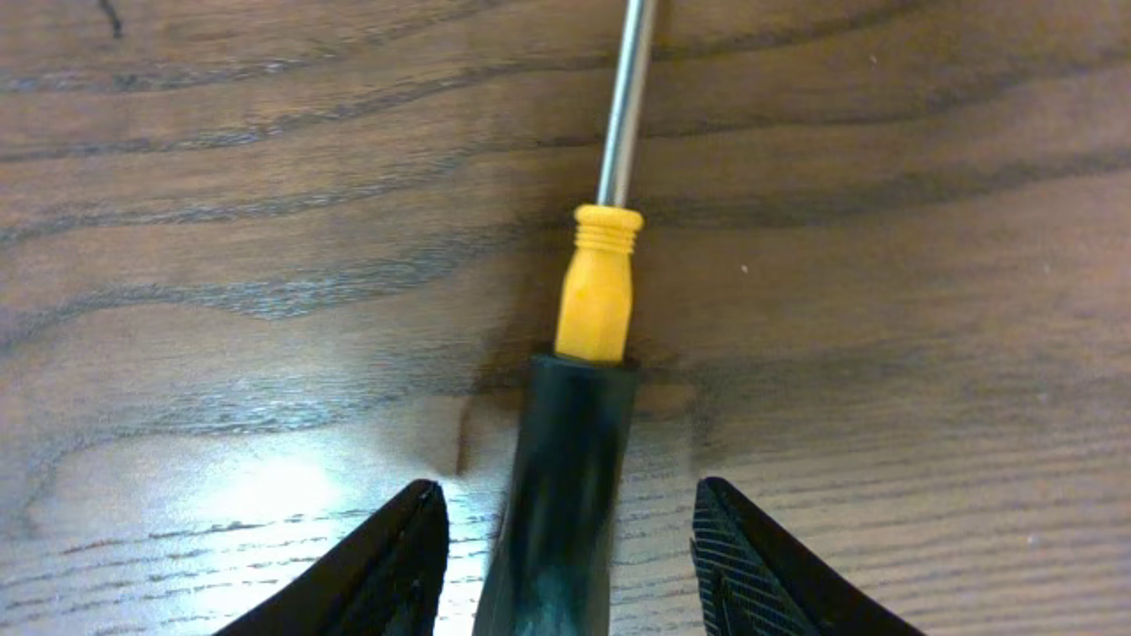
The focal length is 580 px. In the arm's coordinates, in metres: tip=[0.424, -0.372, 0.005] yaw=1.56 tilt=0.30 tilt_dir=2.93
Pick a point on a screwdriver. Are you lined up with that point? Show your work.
Screwdriver: pixel (548, 575)
Spot straight below the gripper: (559, 525)
Gap right in the picture ≈ -0.002 m
Gap up in the picture ≈ -0.005 m
Picture right, in the arm's axes = (cos(yaw), sin(yaw)) = (cos(1.56), sin(1.56)) = (0.011, 1.000)
Picture up, in the arm's axes = (-sin(yaw), cos(yaw)) = (-1.000, 0.011)
Move = gap right * picture right + gap up * picture up = -0.002 * (0.011, 1.000) + (-0.005) * (-1.000, 0.011) = (0.005, -0.002) m
Goal = tip + move = (0.424, -0.372) + (0.005, -0.002) = (0.429, -0.374) m
Length of the move = sqrt(0.005^2 + (-0.002)^2) = 0.005 m
Lined up (within 0.02 m)? 0.005 < 0.02, so yes
